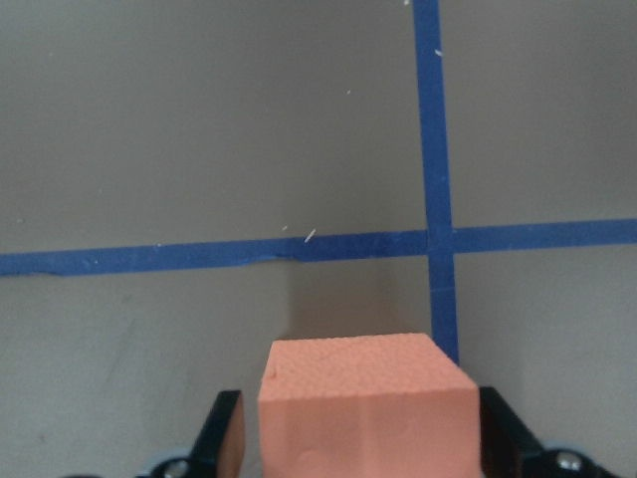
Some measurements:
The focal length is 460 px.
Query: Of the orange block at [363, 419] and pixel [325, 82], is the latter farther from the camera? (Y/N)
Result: Y
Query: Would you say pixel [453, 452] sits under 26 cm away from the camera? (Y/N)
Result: Y
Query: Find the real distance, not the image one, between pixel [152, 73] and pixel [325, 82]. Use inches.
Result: about 2.6 in
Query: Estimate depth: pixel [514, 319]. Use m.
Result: about 0.180 m
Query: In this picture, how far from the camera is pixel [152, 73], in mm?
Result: about 173 mm
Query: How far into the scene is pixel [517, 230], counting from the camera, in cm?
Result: about 17.9 cm
